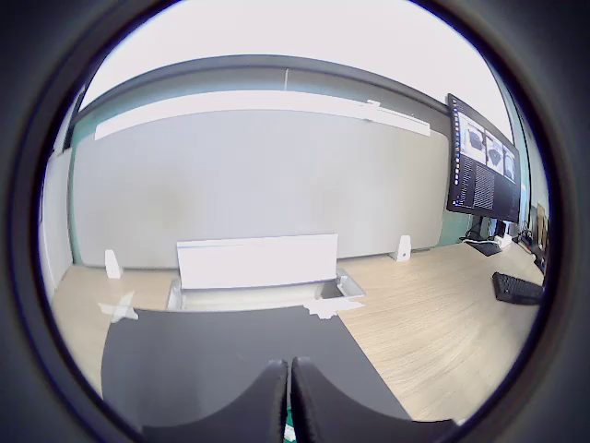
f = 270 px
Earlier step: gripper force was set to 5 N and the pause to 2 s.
20 centimetres — is the spot at [268, 106] closer than that to the camera?
Answer: nope
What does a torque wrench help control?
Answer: How tightly a bolt is fastened
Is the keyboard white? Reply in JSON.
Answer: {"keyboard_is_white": false, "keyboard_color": "black"}
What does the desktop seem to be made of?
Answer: Wood or wood-look laminate
Tell me the distance from the camera to the spot at [417, 159]. I need it in cm. Just the number.
Answer: 52.4
Camera distance of the spot at [387, 131], in cm? Just the number.
Answer: 48.2
Is the spot at [265, 50] set back farther from the camera than the monitor at [484, 167]?
Answer: nope
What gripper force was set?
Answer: The gripper force was set to 5 N.
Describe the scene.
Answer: A fisheye view shows a light wood desk with a dark mat taped to it and a pale partition behind. A white panel and a shallow metallic tray sit at the back of the mat, and dark gripper fingers show at the bottom. A computer screen and a keyboard are on the right.
